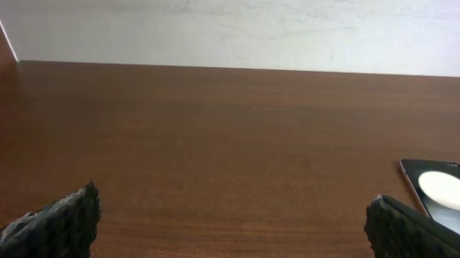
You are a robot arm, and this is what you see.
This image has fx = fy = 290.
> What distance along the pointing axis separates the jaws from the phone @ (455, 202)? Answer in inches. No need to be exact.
6in more.
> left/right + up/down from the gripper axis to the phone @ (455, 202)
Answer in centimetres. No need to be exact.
It's 23cm to the right and 15cm down in the gripper's frame.
